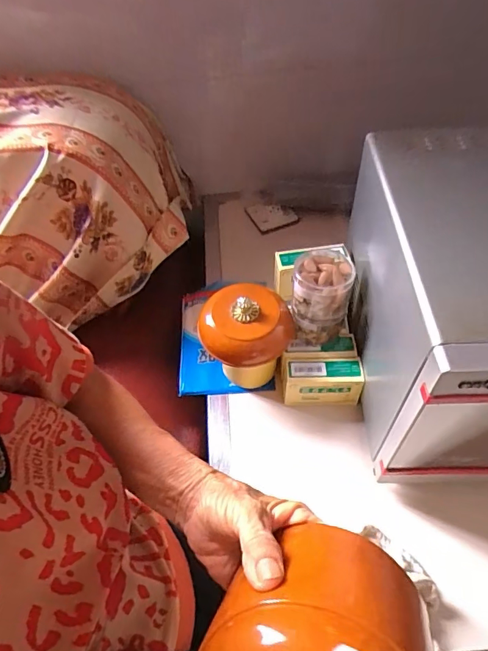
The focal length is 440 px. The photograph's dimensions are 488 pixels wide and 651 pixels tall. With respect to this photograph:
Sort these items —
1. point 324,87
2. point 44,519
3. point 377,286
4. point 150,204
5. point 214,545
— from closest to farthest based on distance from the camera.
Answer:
point 44,519 → point 214,545 → point 377,286 → point 150,204 → point 324,87

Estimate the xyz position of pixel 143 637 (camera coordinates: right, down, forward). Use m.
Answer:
(-0.075, 0.233, 0.328)

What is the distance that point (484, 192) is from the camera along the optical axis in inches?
19.96

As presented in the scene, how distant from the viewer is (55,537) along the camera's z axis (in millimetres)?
269

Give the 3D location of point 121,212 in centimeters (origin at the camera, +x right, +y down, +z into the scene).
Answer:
(-18.2, -16.7, 64.9)

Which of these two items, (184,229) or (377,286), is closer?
(377,286)

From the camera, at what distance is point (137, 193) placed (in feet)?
2.149

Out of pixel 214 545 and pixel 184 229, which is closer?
pixel 214 545

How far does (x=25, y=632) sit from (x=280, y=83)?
45.04 inches

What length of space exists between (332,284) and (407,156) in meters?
0.185

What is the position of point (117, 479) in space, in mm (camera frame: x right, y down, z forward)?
(-96, 117, 333)

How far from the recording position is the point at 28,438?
11.53 inches

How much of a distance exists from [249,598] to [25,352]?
0.211 m

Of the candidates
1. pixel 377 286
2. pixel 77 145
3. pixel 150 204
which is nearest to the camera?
pixel 377 286

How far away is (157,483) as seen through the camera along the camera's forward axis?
0.333 m

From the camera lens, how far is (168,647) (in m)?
0.334

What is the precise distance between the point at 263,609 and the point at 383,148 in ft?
1.706

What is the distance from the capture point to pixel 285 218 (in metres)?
0.902

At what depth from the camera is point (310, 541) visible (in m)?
0.273

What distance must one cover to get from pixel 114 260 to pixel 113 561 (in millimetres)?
475

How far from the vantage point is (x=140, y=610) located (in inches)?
13.26

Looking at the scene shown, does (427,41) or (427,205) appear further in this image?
(427,41)

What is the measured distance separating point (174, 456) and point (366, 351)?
34.7cm
